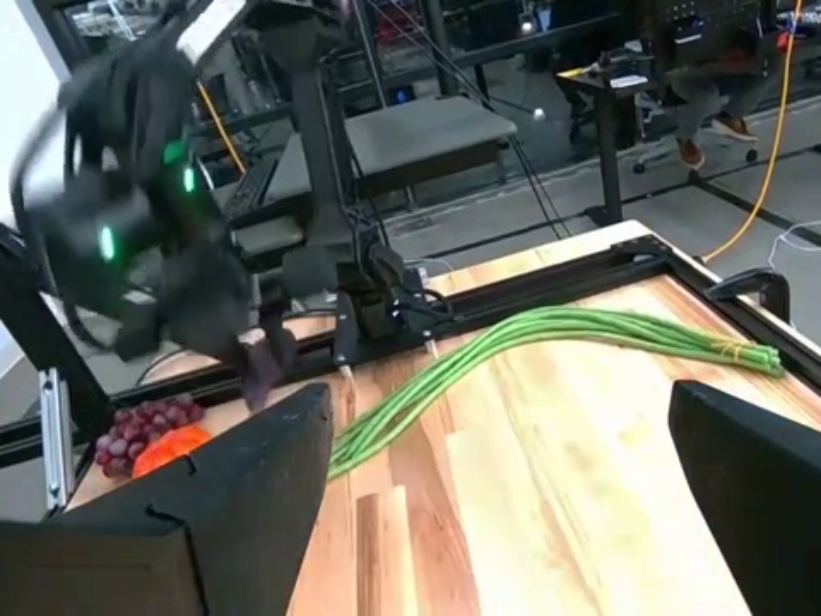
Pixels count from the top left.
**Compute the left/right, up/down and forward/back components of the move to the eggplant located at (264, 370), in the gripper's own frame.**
7.1 in to the left, 6.5 in down, 13.4 in forward

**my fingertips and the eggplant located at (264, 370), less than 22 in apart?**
yes

